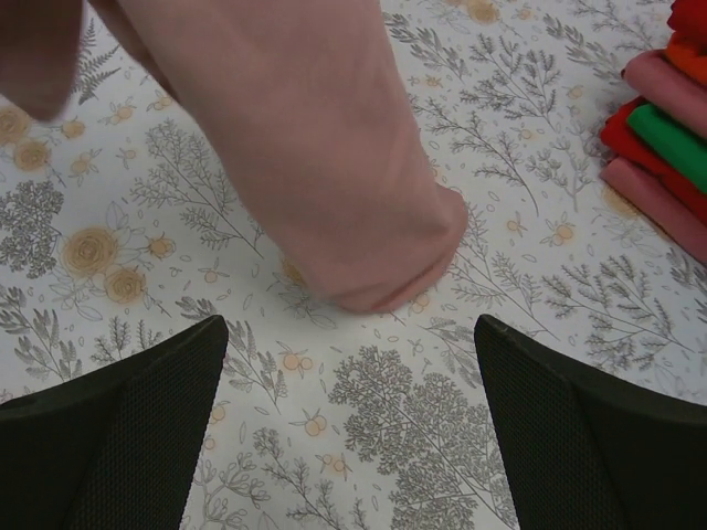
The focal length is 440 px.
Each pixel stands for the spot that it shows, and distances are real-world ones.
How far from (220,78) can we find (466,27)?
13.11 inches

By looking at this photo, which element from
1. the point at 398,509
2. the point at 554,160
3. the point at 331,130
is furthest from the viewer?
the point at 554,160

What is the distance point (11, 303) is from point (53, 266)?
0.038 metres

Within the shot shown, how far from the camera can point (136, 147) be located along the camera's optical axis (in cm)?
35.9

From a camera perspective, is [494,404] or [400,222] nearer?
[494,404]

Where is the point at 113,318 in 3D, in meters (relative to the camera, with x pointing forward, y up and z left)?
(0.315, -0.036, 0.176)

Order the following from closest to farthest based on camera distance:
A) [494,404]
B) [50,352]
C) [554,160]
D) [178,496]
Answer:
[178,496] < [494,404] < [50,352] < [554,160]

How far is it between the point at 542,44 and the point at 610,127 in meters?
0.121

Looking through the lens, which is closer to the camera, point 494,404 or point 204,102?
point 494,404

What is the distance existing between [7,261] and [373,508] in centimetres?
32.4

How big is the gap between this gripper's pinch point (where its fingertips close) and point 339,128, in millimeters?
99

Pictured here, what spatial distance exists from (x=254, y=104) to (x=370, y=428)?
21.9cm

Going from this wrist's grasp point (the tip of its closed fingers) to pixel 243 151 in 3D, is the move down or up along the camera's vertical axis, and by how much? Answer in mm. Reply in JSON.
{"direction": "up", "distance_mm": 71}

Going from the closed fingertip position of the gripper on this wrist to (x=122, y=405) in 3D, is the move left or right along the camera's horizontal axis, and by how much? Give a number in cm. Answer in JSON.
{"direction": "left", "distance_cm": 4.3}

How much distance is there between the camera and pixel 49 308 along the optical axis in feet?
1.036

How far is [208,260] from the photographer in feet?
1.083

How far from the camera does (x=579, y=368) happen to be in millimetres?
98

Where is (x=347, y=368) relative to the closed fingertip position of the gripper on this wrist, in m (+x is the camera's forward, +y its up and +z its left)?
(0.159, -0.051, 0.003)

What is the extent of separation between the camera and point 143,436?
91mm

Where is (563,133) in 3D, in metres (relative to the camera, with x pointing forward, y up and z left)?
(0.375, 0.119, -0.183)

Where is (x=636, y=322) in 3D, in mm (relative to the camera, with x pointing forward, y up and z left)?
(324, -40, -213)

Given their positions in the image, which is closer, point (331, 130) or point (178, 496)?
point (178, 496)

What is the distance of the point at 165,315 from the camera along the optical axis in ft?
1.038

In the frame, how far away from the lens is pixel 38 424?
6.2 cm

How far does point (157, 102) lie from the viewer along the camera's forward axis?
374mm

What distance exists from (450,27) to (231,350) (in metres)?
0.354

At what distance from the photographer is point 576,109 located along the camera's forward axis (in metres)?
0.383
